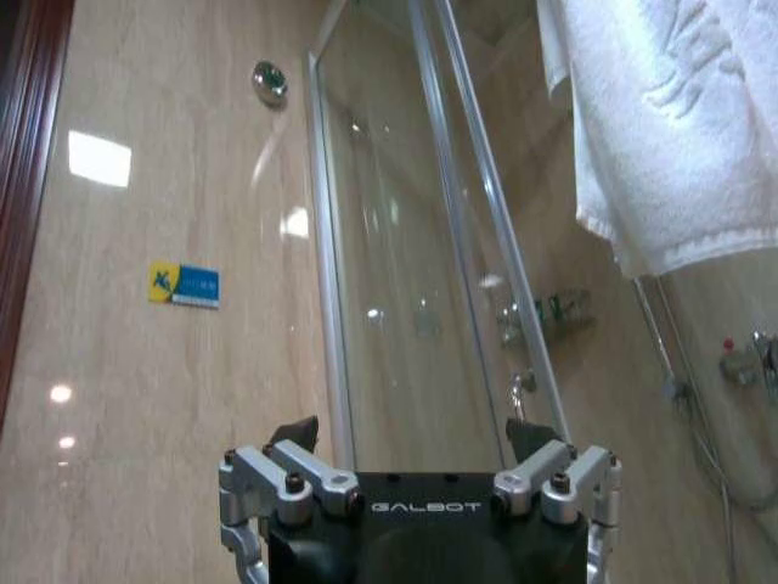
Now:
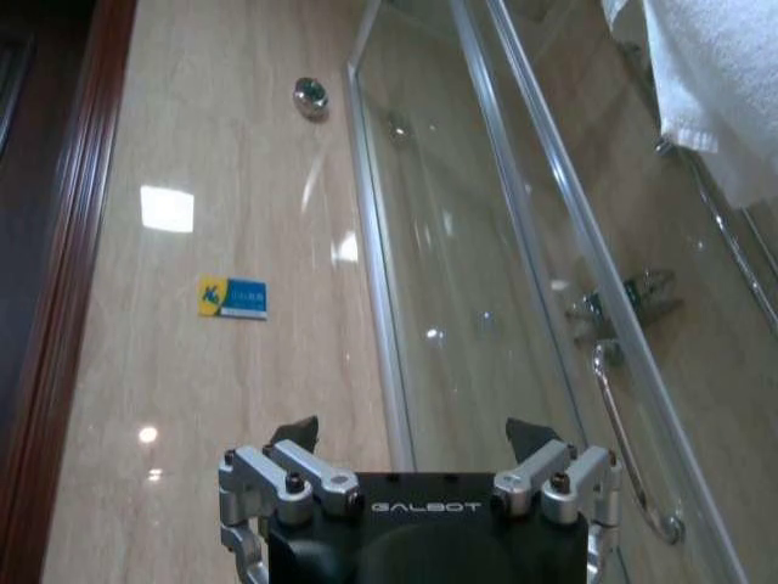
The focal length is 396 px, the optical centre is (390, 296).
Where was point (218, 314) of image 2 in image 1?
[169, 300]
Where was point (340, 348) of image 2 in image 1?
[290, 340]
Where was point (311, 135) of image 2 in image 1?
[269, 123]
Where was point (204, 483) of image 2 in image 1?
[152, 469]
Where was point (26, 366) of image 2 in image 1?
out of view
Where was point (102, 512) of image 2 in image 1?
[45, 496]
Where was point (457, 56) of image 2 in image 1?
[417, 83]
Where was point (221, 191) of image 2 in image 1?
[175, 172]
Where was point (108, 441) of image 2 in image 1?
[52, 424]
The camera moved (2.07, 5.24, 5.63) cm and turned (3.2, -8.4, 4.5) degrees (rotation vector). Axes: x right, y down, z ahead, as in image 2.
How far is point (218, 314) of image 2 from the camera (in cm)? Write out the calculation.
Match in image 1: (169, 300)
Lens distortion: small
Without the rotation = (169, 300) rotated by (-3.2, 8.4, -4.5) degrees = (241, 335)
Parallax in x = 241 - 218 = 23 px
Pixels from centre = 241 - 390 = -149 px
Depth = (focal length * move right - pixels from centre * move ahead) / parallax = (396 * 2.07 - (-149) * 5.63) / 23 = (819.72 - (-838.87)) / 23 = 1658.59 / 23 = 72.1 cm
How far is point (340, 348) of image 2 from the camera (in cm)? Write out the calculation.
Match in image 1: (290, 340)
Lens distortion: small, but non-square pixels can throw off triangulation
Estimated depth: about 82.6 cm
